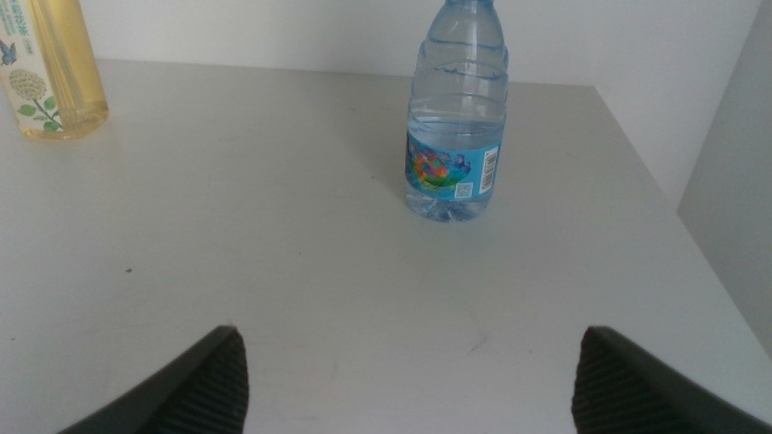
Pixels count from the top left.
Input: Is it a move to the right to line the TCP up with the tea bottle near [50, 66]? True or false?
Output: false
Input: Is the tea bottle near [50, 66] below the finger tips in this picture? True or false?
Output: false
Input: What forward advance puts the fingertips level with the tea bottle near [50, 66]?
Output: 340 millimetres
